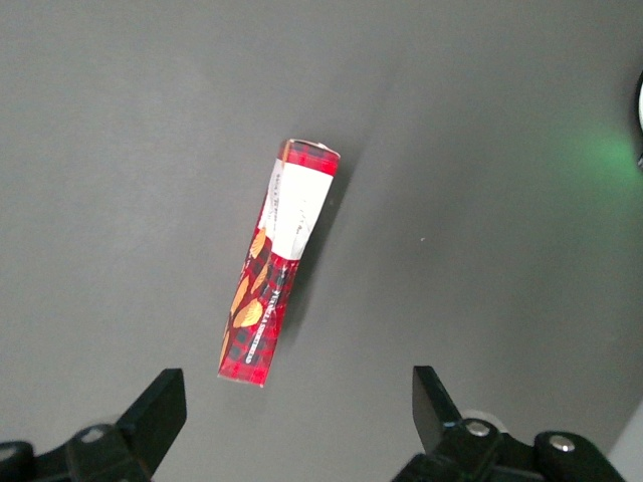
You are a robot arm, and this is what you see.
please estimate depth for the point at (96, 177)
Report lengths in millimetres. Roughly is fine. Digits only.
379

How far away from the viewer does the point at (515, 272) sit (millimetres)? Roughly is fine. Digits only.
478

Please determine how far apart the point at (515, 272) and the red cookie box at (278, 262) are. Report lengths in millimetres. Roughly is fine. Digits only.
317

